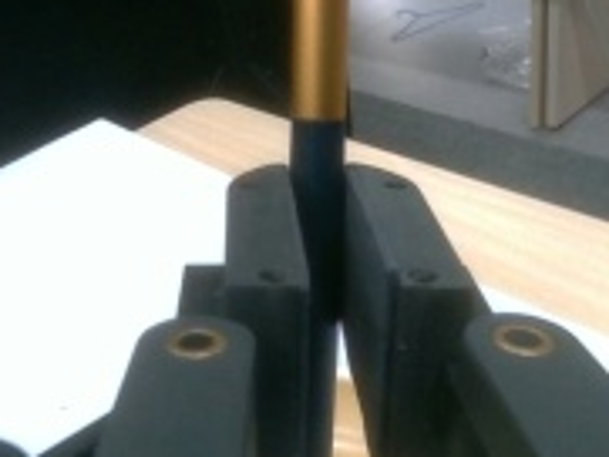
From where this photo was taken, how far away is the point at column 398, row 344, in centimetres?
7.7

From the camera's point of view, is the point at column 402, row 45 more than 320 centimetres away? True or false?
False.

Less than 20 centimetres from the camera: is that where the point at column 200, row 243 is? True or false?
False.

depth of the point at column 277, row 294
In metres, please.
0.073

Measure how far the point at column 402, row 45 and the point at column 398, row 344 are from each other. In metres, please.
2.178

